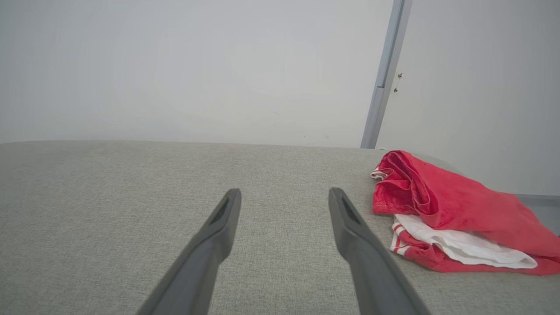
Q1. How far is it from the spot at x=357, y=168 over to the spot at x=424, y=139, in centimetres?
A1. 47.6 centimetres

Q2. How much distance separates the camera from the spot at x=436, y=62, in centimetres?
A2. 59.5 centimetres

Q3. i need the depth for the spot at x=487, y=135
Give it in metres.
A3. 0.691 metres

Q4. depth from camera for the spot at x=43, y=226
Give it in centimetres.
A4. 24.4 centimetres

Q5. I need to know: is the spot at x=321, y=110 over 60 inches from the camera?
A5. no

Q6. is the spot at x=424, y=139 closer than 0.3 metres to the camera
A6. no

